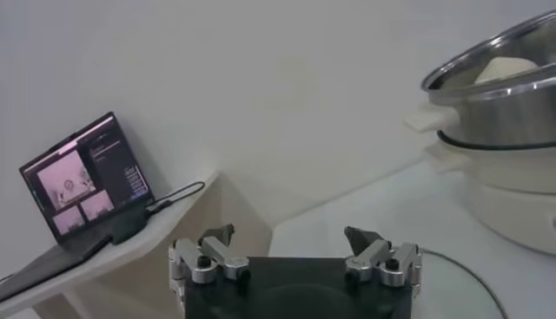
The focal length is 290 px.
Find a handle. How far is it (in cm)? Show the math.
Location: (435, 118)
Edges: (404, 120), (457, 112)
Size in the image = sqrt((457 - 404)^2 + (120 - 112)^2) = 54 px
True size: about 6.4 cm
Distance = focal length * true size / size in the image = 290 * 6.4 / 54 = 34.4 cm
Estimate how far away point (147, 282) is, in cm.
88.9
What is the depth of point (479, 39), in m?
0.592
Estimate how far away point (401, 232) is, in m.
0.492
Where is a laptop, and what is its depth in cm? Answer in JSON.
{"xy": [83, 179], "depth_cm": 77.2}
